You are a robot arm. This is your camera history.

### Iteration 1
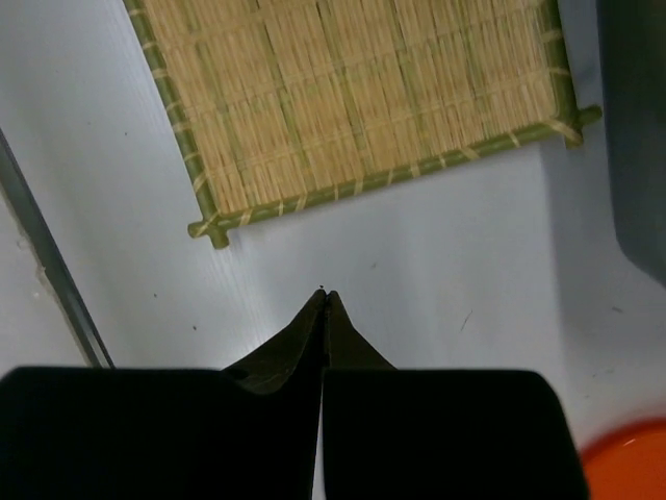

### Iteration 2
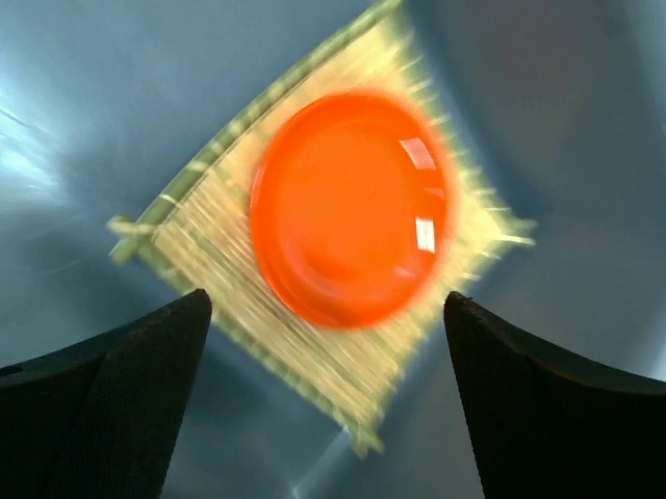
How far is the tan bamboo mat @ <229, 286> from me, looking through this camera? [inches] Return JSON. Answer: {"answer_in": 9.4}
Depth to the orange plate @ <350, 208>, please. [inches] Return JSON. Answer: {"answer_in": 10.6}
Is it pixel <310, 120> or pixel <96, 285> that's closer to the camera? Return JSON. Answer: {"answer": "pixel <96, 285>"}
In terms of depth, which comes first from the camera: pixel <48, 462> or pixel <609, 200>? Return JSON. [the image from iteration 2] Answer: {"answer": "pixel <48, 462>"}
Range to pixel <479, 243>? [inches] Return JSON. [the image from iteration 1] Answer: {"answer_in": 9.9}
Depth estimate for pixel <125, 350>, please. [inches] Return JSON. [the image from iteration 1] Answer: {"answer_in": 11.2}
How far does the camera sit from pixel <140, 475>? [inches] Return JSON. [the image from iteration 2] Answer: {"answer_in": 3.9}
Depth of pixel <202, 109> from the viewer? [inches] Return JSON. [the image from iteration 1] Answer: {"answer_in": 9.1}
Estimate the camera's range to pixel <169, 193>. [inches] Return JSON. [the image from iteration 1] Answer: {"answer_in": 9.8}
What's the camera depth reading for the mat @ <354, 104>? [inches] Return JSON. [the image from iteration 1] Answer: {"answer_in": 9.0}
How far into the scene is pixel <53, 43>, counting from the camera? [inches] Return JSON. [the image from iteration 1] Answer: {"answer_in": 8.9}
